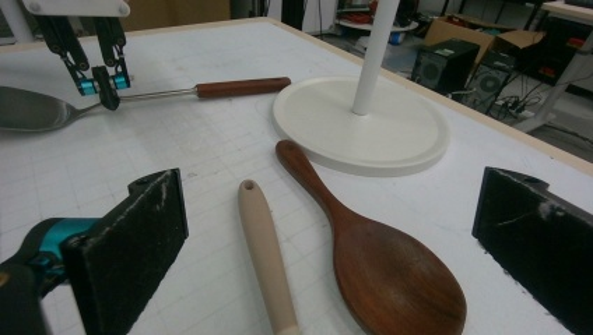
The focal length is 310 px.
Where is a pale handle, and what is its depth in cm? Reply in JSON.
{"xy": [266, 257], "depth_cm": 19.7}
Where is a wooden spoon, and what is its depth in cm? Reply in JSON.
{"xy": [378, 263], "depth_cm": 20.0}
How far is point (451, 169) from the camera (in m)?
0.308
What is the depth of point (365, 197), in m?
0.268
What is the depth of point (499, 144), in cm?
35.1
